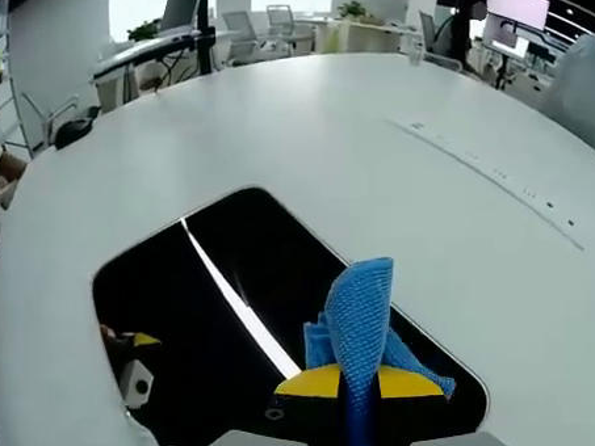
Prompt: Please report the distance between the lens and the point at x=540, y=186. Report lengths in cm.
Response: Depth: 24.5 cm.

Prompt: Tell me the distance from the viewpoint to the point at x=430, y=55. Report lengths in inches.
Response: The depth is 62.0 in.

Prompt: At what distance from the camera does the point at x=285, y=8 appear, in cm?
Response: Close to 310.3 cm.

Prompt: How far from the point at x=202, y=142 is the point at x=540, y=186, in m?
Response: Around 0.417 m, point to point.

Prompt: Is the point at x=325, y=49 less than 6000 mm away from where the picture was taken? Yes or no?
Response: yes

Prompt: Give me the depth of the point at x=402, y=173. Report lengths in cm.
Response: I'd say 24.9 cm.

